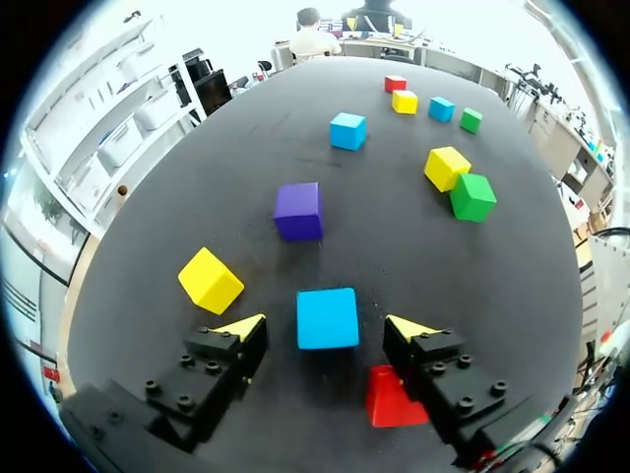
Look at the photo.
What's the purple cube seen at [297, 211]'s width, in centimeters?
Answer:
About 3.2 cm, judging by the image.
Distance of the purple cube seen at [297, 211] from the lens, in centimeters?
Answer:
Looks like 13.4 cm.
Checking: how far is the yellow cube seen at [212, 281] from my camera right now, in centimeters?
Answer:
Its depth is about 11.3 cm.
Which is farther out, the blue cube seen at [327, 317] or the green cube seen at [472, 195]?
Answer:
That would be the green cube.
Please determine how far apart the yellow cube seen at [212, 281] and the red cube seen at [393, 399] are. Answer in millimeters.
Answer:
Close to 120 mm.
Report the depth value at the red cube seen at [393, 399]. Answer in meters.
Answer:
Maybe 0.073 m.
